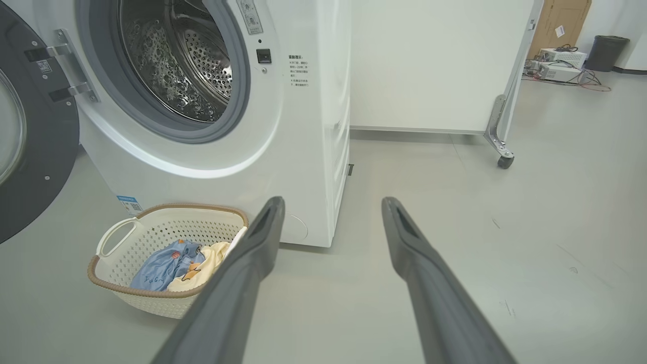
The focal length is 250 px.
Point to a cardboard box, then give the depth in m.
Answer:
(560, 23), 2.145 m

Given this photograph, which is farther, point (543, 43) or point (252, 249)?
point (543, 43)

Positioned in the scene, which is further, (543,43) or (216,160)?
(543,43)

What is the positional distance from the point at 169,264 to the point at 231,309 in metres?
0.58

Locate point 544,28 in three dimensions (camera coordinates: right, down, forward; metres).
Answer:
(2.086, -1.598, 2.191)

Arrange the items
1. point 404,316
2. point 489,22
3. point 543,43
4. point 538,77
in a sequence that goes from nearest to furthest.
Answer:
point 404,316 < point 489,22 < point 538,77 < point 543,43

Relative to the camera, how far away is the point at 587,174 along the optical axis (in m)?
0.87

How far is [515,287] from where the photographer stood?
1.779 feet

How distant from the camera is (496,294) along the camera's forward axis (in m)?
0.53

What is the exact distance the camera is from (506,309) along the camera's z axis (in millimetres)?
504

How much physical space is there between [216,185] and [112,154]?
0.817 ft

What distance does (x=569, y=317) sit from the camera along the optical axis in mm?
477

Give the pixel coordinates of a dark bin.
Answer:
[606, 51]

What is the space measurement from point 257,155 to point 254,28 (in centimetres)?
21.2

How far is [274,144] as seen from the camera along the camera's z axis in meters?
0.47

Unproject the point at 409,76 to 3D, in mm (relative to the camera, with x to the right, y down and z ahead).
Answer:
(332, -467, 937)

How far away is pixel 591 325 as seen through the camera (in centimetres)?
46.0

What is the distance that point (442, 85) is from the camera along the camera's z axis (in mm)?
939

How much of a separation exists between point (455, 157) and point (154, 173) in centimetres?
102.9
